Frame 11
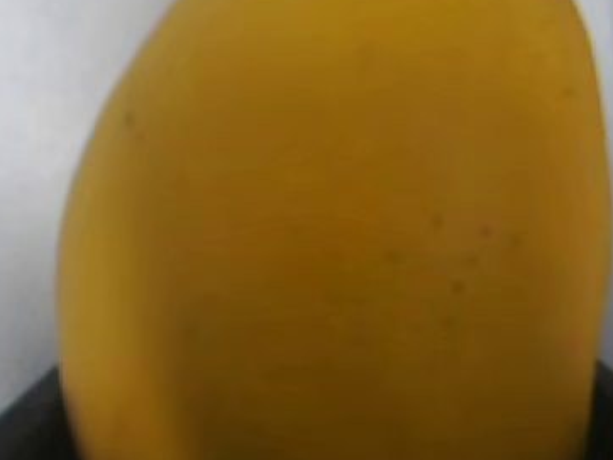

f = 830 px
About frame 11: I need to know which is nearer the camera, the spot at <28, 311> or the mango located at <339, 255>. The mango located at <339, 255>.
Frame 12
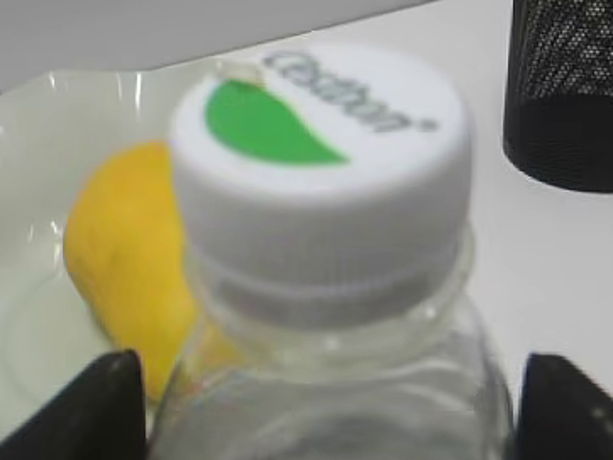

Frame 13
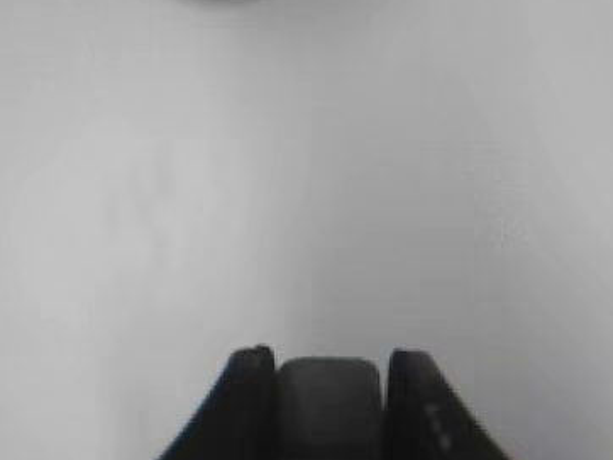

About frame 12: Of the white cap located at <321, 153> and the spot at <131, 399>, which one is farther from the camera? The spot at <131, 399>.
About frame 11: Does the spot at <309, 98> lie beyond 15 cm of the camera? No.
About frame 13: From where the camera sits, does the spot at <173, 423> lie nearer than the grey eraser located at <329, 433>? No.
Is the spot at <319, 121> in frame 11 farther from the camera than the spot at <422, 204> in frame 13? No.
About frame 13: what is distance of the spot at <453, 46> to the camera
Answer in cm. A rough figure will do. 22 cm.
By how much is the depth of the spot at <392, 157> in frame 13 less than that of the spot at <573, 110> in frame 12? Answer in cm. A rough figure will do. 12 cm.
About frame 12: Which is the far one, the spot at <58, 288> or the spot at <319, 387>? The spot at <58, 288>.
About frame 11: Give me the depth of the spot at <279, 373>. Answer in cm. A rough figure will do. 8 cm.
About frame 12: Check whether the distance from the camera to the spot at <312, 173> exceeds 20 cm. No.
